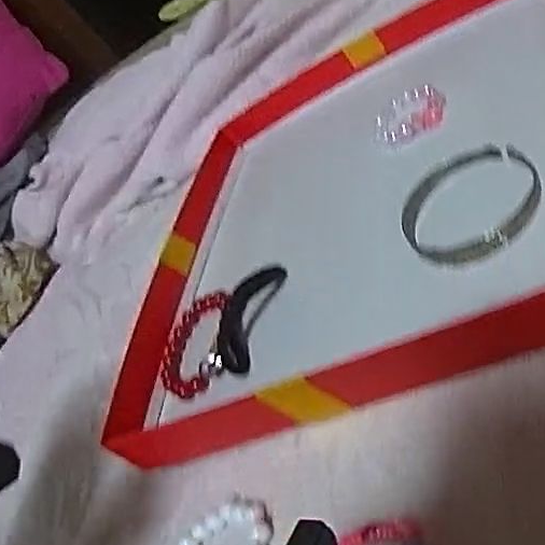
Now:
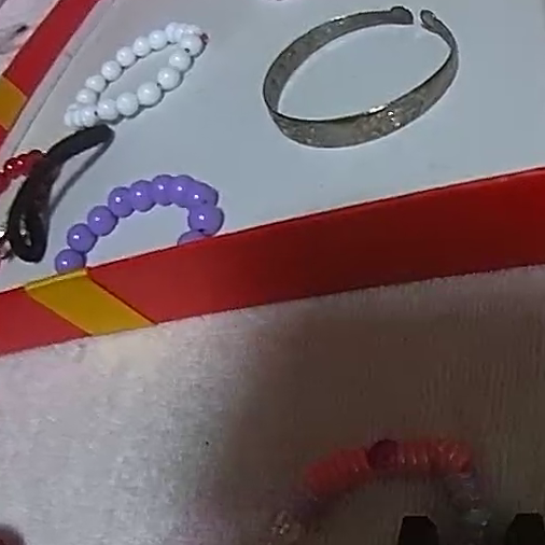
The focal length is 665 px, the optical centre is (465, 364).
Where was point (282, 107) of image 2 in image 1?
[420, 240]
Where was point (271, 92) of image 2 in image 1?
[408, 228]
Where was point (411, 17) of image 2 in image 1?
[500, 153]
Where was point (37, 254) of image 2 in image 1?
[244, 369]
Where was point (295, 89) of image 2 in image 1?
[425, 225]
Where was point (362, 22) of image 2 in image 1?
[464, 161]
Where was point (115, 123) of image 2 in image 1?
[284, 263]
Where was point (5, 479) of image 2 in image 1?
[247, 536]
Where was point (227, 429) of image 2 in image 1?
[421, 471]
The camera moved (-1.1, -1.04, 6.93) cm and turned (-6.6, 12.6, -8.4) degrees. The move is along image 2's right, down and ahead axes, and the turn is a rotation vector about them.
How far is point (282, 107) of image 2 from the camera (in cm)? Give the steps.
In image 1: (420, 240)
Lens distortion: too large to triangulate
Depth by eye ≈ 19.5 cm
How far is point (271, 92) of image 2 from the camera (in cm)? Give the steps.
In image 1: (408, 228)
Lens distortion: too large to triangulate
Depth by eye ≈ 19.3 cm
